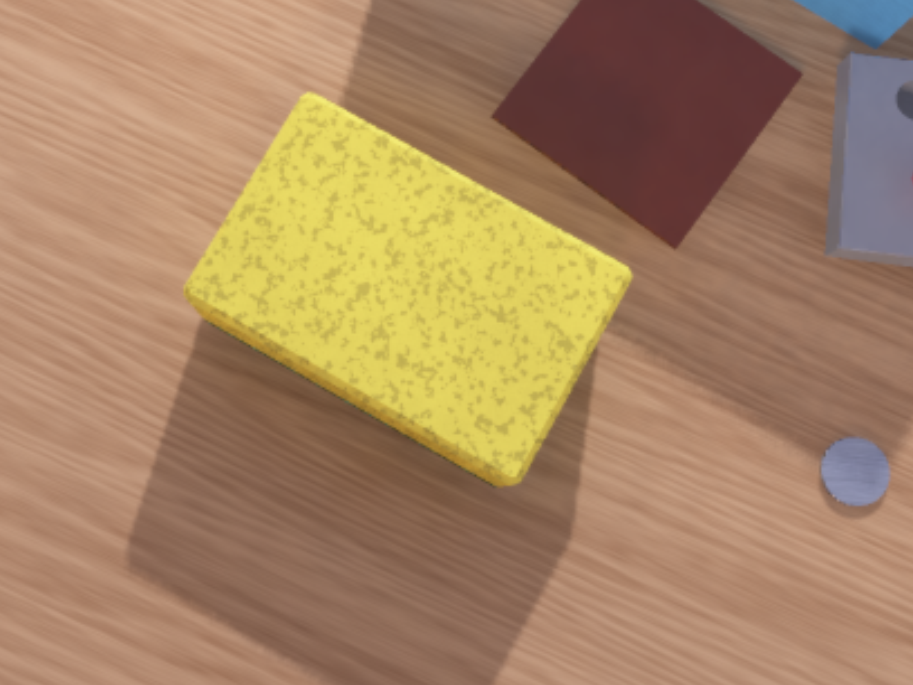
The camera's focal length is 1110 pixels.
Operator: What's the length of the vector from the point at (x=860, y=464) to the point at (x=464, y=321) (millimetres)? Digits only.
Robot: 131
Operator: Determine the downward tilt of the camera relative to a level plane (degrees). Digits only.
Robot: 80
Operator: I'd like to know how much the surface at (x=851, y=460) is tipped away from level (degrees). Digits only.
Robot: 0
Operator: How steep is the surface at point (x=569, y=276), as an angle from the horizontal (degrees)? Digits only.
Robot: 0
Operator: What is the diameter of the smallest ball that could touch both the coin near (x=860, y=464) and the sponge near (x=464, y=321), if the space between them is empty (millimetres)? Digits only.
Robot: 78
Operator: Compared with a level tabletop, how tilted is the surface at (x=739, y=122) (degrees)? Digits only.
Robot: 0
